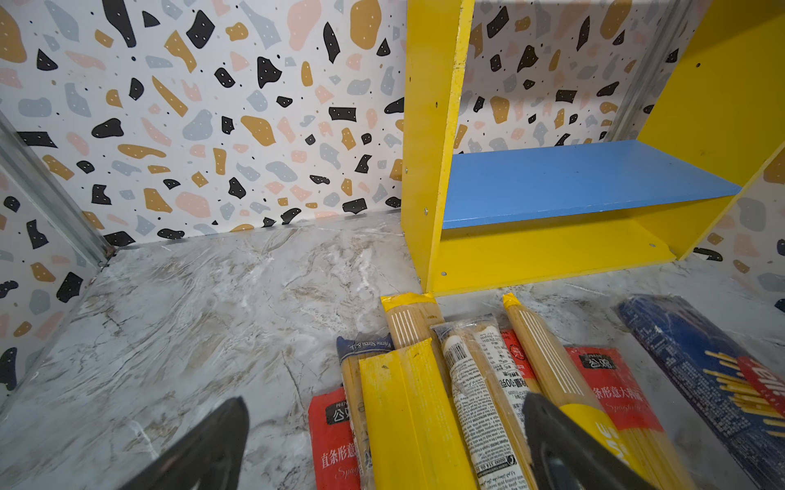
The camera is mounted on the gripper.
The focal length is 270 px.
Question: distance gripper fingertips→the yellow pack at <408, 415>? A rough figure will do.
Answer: I'd put it at 0.19 m.

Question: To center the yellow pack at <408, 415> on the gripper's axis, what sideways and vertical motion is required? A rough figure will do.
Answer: Shift 0.02 m right and 0.16 m down.

